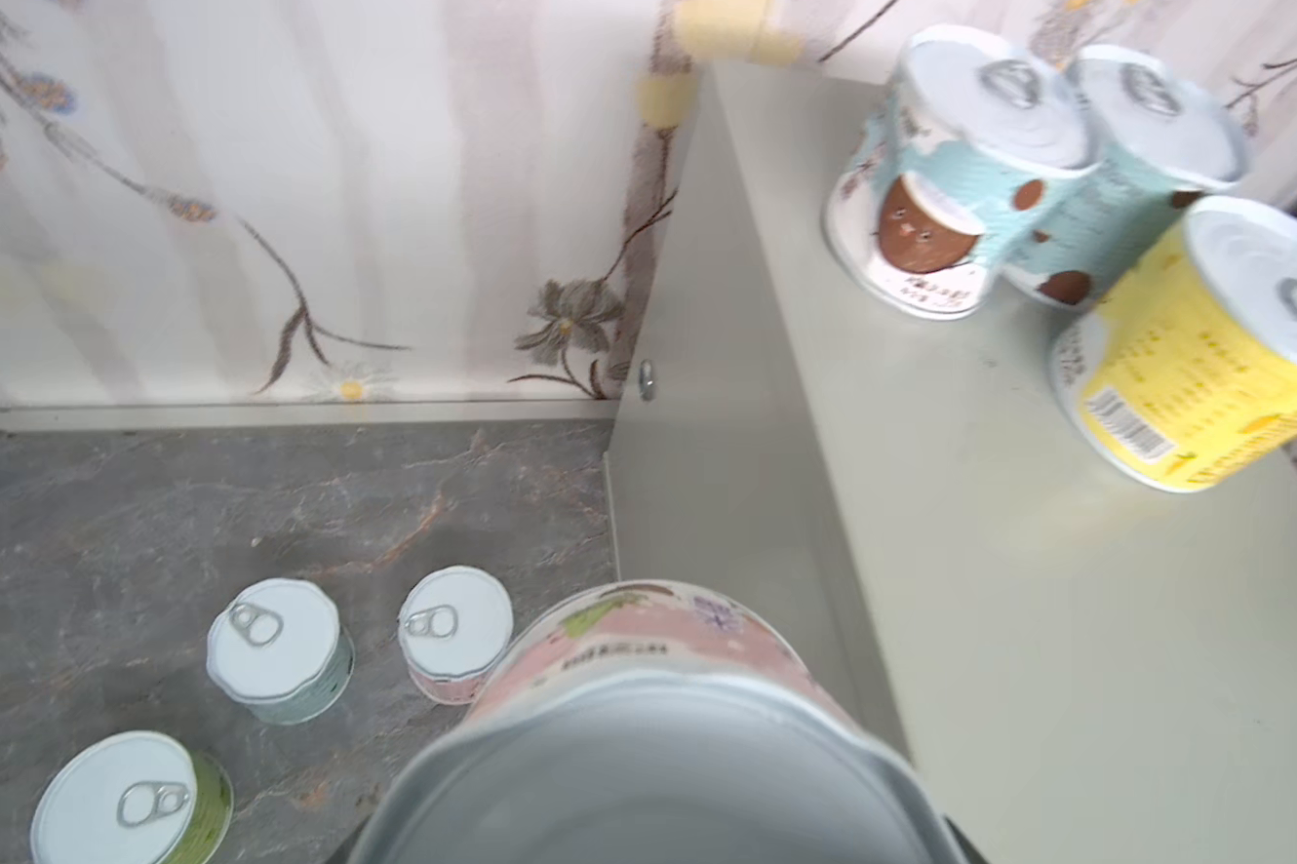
[INFO] further back: the green can seen at column 131, row 820 or the yellow can seen at column 1242, row 333: the green can
[INFO] the blue can seen at column 982, row 141 real width: 6.5 centimetres
[INFO] the blue can seen at column 982, row 141 camera depth: 20.2 centimetres
[INFO] Euclidean distance the blue can seen at column 982, row 141 to the green can seen at column 131, row 820: 49.8 centimetres
